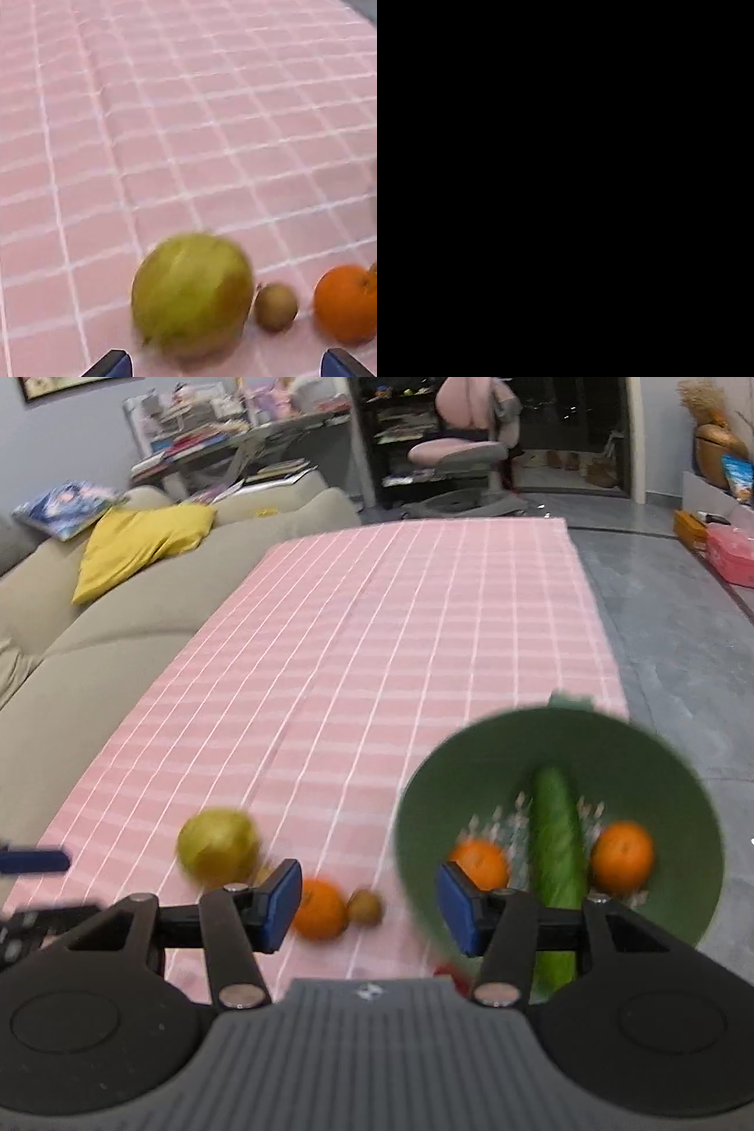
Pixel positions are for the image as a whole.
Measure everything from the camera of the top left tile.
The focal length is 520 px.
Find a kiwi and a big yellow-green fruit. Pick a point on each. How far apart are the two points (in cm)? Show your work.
Kiwi: at (276, 306), depth ≈ 29.4 cm
Big yellow-green fruit: at (193, 295), depth ≈ 25.6 cm
Difference across the image ≈ 4.7 cm
Depth difference = 29.4 − 25.6 = 3.8 cm
Straight-line distance = √(difference across the image² + depth difference²) = √(4.7² + 3.8²) = 6.0 cm
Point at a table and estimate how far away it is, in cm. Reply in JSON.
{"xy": [84, 86], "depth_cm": 46.6}
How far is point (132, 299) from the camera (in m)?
0.267
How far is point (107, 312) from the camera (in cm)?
30.8
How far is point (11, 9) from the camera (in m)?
0.590
